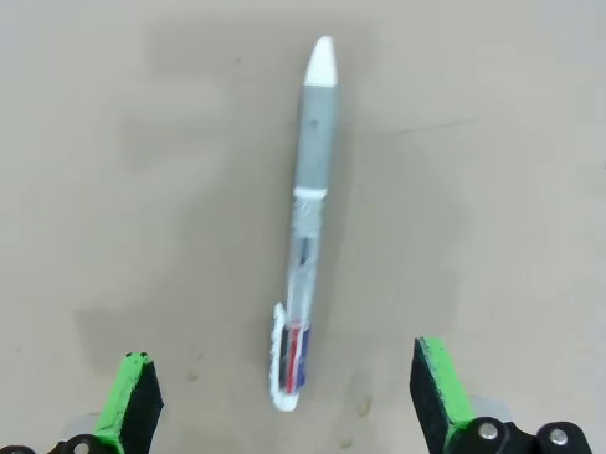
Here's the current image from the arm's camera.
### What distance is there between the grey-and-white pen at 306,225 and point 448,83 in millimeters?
Looks like 76 mm.

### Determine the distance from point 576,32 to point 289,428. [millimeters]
It's about 219 mm.

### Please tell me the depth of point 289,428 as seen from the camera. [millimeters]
I'd estimate 187 mm.

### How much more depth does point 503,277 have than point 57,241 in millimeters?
Approximately 35 mm.

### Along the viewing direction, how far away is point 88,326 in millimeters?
Somewhere near 160 mm.

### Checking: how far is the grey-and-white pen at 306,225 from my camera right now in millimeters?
Its depth is about 157 mm.

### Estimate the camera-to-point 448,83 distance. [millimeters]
The camera is 159 mm from point 448,83.

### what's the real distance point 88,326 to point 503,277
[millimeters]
Straight line: 175 mm.

